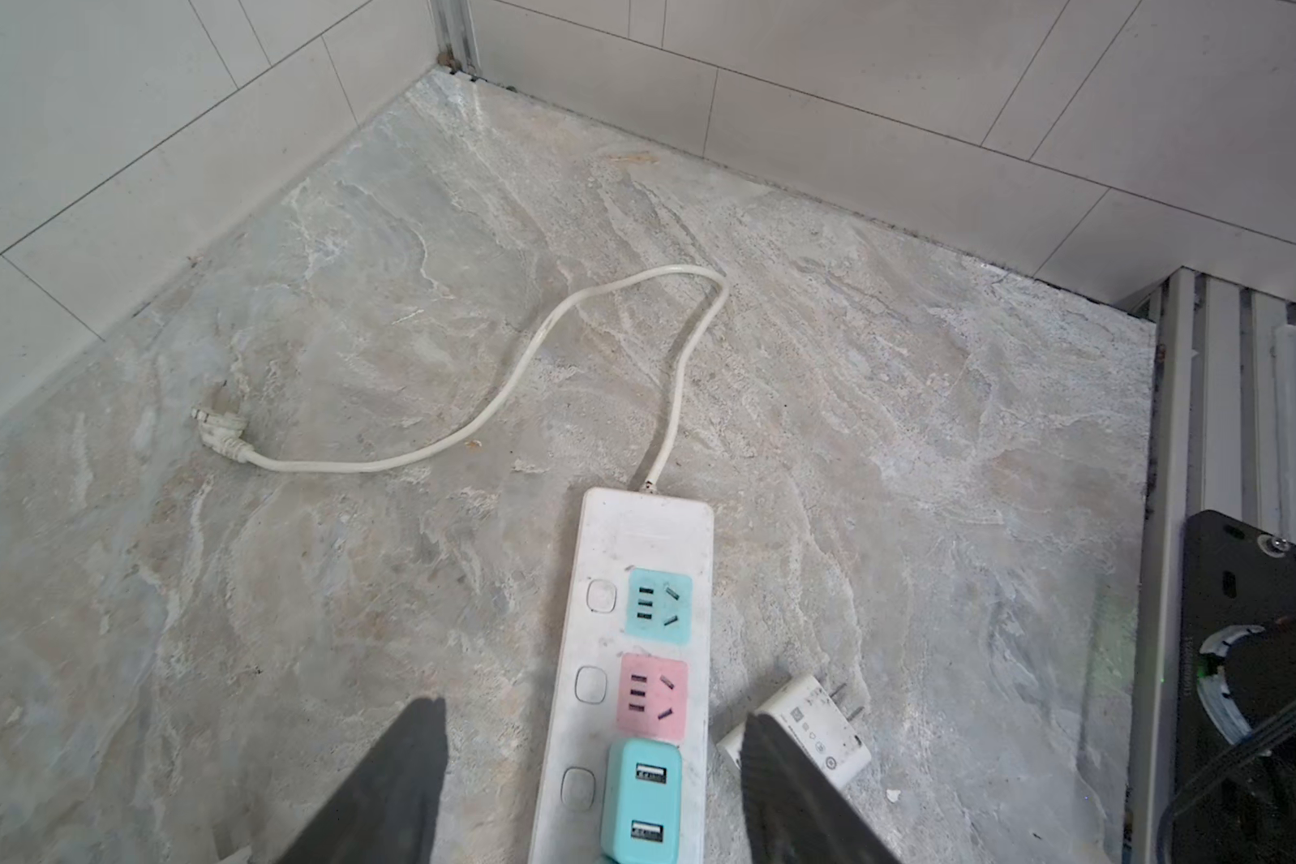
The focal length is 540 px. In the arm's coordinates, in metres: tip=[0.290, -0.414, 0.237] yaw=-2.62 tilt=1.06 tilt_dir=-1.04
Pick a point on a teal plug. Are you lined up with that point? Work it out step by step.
Teal plug: pixel (643, 801)
Spot straight below the gripper: (604, 759)
Offset right in the picture ~ 0.016 m
Offset up in the picture ~ -0.015 m
Picture right, in the arm's axes = (cos(yaw), sin(yaw)) = (cos(-2.62), sin(-2.62)) = (-0.867, -0.498)
Picture up, in the arm's axes = (-sin(yaw), cos(yaw)) = (0.498, -0.867)
Move = offset right * picture right + offset up * picture up = 0.016 * (-0.867, -0.498) + (-0.015) * (0.498, -0.867) = (-0.021, 0.005) m
Goal = tip + move = (0.290, -0.414) + (-0.021, 0.005) = (0.269, -0.409) m
Length of the move = sqrt((-0.021)**2 + 0.005**2) = 0.022 m
Lined up (within 0.02 m)? 0.022 >= 0.02, so no
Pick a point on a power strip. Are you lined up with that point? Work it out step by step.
Power strip: pixel (637, 609)
Spot straight below the gripper: (604, 759)
Offset right in the picture ~ 0.018 m
Offset up in the picture ~ 0.063 m
Picture right, in the arm's axes = (cos(yaw), sin(yaw)) = (cos(-2.62), sin(-2.62)) = (-0.867, -0.498)
Picture up, in the arm's axes = (-sin(yaw), cos(yaw)) = (0.498, -0.867)
Move = offset right * picture right + offset up * picture up = 0.018 * (-0.867, -0.498) + 0.063 * (0.498, -0.867) = (0.016, -0.064) m
Goal = tip + move = (0.290, -0.414) + (0.016, -0.064) = (0.306, -0.478) m
Length of the move = sqrt(0.016**2 + (-0.064)**2) = 0.066 m
Lined up (within 0.02 m)? 0.066 >= 0.02, so no
